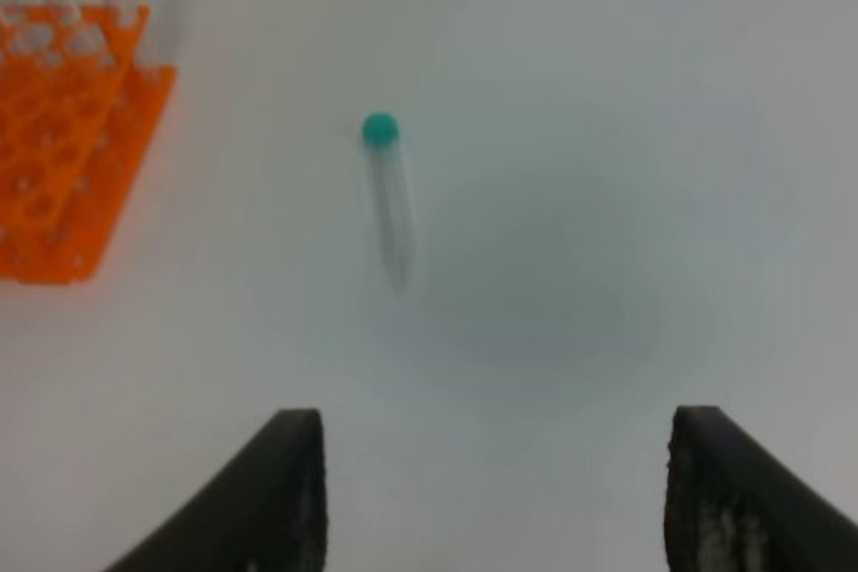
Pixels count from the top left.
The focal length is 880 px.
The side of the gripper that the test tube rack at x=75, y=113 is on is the left.
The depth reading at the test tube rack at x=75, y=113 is 17.5 inches.
